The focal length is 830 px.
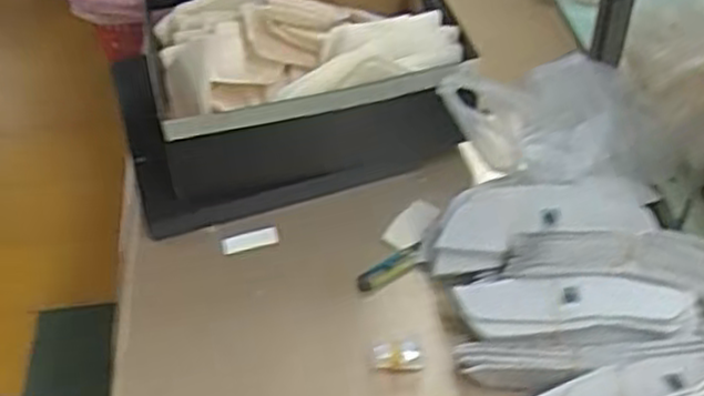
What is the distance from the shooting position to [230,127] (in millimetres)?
811

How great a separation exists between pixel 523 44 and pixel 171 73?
50.3 cm

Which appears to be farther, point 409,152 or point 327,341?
point 409,152

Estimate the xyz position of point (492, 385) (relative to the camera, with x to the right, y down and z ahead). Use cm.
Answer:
(11.9, 15.8, 70.7)

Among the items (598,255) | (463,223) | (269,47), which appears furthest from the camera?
(269,47)

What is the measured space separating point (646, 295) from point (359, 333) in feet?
0.858

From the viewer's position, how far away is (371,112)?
2.763 ft

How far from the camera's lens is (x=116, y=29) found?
188.1 cm

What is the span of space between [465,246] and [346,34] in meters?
0.249

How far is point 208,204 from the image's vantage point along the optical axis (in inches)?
34.19

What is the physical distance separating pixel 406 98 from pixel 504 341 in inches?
10.73

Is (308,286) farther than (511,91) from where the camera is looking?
No

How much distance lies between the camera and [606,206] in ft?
2.515

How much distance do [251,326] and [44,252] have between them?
1.236 metres

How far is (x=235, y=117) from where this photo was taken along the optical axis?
2.612 ft

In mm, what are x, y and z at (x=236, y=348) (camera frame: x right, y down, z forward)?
(-112, 146, 818)

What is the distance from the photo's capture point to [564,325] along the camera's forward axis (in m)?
0.679

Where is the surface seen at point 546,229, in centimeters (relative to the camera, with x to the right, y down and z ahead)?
(17.7, 2.8, 75.0)

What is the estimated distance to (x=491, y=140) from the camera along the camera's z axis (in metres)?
0.886

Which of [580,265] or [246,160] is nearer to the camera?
[580,265]

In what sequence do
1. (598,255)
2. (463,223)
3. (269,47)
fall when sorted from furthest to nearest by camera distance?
(269,47), (463,223), (598,255)

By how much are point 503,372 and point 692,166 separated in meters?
0.311

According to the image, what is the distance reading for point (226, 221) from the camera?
874mm
